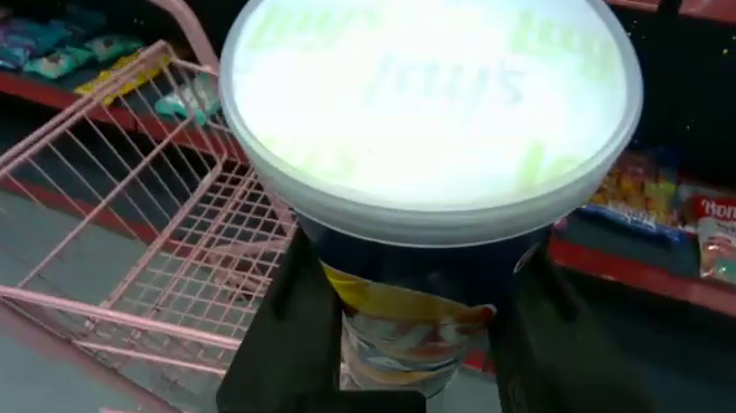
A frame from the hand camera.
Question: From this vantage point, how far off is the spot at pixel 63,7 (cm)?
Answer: Roughly 116.4 cm.

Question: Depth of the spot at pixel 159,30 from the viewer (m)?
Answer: Roughly 1.093 m.

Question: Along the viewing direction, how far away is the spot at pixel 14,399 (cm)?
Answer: Roughly 101.4 cm.

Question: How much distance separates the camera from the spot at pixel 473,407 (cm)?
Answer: Roughly 99.4 cm.

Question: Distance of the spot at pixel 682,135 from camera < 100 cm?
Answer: Yes.

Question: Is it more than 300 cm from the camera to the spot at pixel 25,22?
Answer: No.

